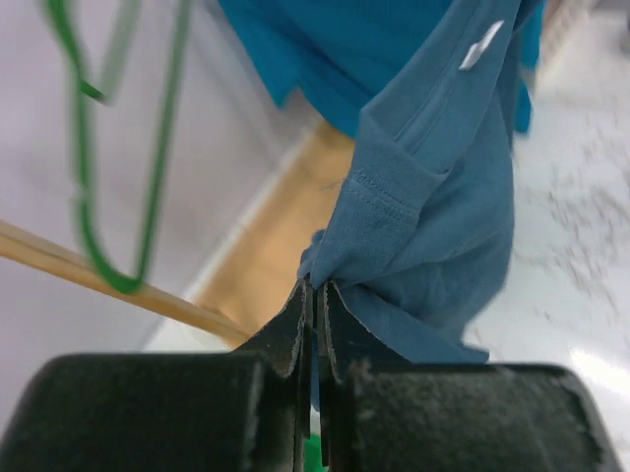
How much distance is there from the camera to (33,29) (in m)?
0.436

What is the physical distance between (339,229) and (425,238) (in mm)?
47

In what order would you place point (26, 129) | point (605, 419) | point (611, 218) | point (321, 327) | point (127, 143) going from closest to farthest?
point (321, 327) → point (605, 419) → point (26, 129) → point (611, 218) → point (127, 143)

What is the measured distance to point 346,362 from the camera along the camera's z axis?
0.240 feet

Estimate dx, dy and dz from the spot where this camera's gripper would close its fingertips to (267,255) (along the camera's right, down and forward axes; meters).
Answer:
(-0.094, 0.013, 0.543)

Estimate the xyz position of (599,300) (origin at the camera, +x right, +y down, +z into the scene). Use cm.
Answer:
(34.0, 7.7, 46.4)

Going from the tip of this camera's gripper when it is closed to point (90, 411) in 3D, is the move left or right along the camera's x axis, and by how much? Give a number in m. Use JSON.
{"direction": "left", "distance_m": 0.018}

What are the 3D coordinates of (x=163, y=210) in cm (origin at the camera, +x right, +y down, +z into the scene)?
(-26.5, -4.5, 65.0)

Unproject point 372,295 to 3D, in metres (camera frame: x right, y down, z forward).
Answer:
(0.023, 0.026, 0.171)

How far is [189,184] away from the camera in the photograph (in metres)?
0.665

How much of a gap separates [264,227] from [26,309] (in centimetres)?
37.6

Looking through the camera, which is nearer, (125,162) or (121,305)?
(125,162)

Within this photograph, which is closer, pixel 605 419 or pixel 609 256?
pixel 605 419

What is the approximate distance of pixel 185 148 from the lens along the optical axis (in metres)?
0.633

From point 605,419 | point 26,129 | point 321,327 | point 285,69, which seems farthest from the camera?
point 285,69

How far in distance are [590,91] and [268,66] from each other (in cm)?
50.4

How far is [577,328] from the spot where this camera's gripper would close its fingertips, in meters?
0.450

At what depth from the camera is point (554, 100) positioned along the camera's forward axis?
0.603 meters

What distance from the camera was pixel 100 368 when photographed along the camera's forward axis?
0.113ft

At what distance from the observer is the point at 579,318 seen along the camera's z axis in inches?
18.28

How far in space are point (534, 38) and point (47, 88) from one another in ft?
1.913

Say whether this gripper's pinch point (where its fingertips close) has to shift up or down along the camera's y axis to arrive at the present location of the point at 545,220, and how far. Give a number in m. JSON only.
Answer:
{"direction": "up", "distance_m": 0.042}

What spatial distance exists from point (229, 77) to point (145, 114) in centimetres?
15.7

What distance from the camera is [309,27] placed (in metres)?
0.568

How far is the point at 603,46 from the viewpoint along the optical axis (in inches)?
23.98

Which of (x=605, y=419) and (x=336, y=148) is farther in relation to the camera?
(x=336, y=148)

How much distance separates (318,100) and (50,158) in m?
0.401
